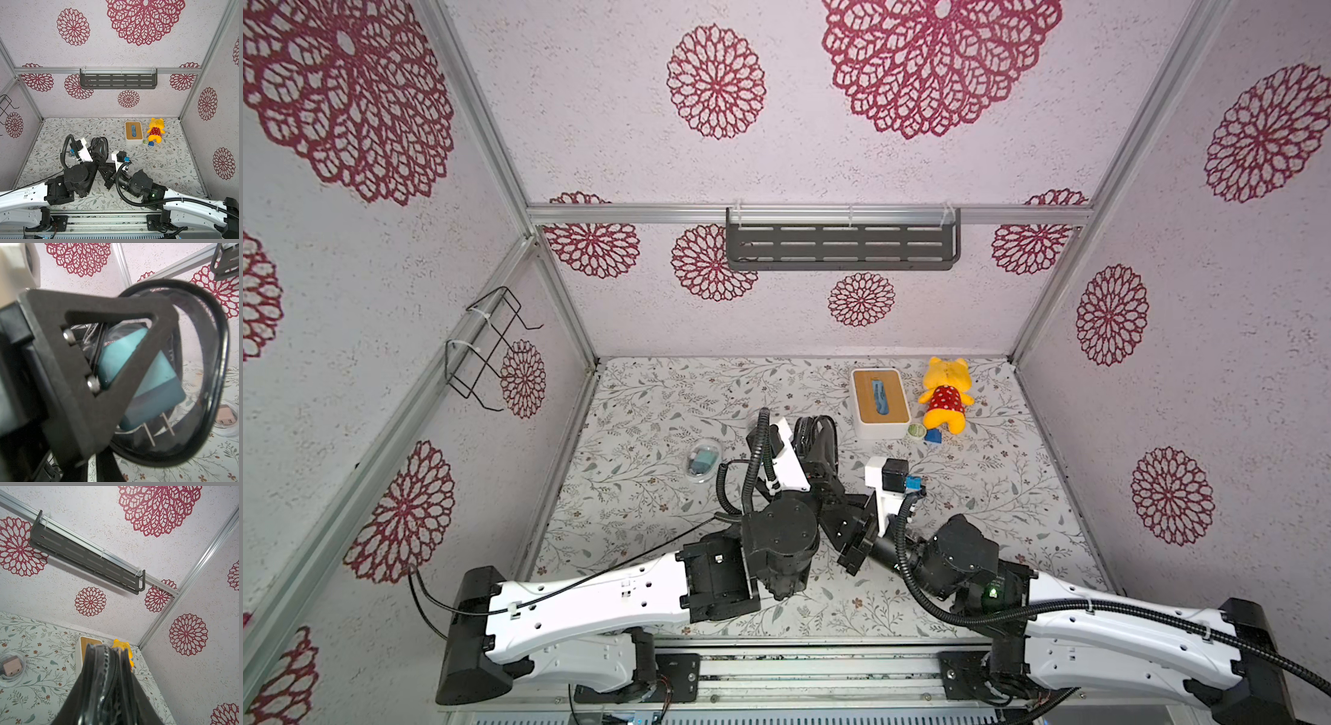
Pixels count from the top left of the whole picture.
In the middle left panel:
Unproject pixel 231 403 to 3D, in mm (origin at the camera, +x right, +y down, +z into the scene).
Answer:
(338, 120, 501)

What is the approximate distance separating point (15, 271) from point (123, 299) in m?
0.07

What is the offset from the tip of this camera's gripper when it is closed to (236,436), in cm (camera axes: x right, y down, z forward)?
(31.1, 12.8, 32.3)

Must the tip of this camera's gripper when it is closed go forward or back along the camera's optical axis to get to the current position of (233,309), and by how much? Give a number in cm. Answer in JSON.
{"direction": "forward", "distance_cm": 48.2}

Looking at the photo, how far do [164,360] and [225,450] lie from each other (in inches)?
17.27

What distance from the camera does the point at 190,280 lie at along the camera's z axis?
0.61 meters

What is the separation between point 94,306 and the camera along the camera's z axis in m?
0.06

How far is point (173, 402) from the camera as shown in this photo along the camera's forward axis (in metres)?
0.08

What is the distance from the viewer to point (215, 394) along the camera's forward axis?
0.09m

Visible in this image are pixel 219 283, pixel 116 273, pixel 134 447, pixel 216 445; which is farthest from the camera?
pixel 116 273

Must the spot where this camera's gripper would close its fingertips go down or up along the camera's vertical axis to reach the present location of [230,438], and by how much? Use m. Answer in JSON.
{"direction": "down", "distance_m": 0.134}

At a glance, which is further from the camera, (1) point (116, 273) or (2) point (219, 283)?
(1) point (116, 273)

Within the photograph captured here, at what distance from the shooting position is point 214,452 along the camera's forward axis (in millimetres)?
394

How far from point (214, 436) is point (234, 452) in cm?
4.7

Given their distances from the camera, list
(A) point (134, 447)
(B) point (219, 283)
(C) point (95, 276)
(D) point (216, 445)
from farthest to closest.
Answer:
(C) point (95, 276) → (B) point (219, 283) → (D) point (216, 445) → (A) point (134, 447)

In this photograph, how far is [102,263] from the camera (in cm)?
70.3

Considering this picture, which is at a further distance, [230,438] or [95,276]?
[95,276]

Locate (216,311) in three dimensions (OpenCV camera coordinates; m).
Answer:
(0.053, -0.027, 0.089)

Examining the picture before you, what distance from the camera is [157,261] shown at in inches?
25.59

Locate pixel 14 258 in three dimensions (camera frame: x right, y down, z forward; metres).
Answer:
(-0.057, -0.053, 0.061)

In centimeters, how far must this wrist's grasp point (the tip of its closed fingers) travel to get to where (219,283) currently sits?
67.3

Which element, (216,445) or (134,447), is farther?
(216,445)

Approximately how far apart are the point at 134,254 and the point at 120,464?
848 mm

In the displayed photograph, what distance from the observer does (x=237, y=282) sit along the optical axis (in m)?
0.53

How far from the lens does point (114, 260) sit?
2.433 feet

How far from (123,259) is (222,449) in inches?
33.11

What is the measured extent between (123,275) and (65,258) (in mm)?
333
